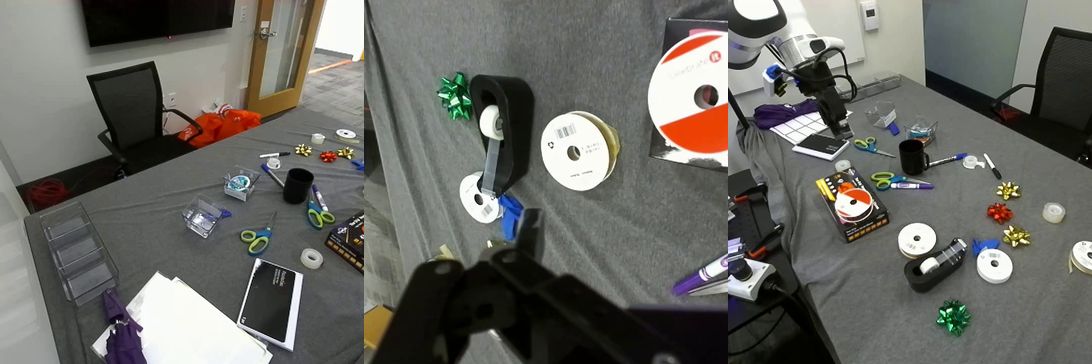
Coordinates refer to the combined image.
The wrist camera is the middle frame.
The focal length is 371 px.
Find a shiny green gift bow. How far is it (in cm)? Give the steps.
Location: (456, 96)
Opposite edges: (451, 79), (457, 119)
Span in the image = √((457 - 451)² + (119 - 79)²) = 40 px
Physical span ≈ 5.8 cm
Depth = focal length · physical span / span in the image = 371 · 5.8 / 40 = 53.8 cm
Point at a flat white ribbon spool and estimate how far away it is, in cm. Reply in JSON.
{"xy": [475, 207], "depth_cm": 62.5}
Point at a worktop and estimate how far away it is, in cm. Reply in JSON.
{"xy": [627, 233], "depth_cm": 50.3}
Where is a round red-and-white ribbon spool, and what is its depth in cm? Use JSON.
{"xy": [714, 121], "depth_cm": 31.2}
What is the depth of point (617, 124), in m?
0.459
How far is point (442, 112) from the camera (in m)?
0.614
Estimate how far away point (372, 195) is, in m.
2.452
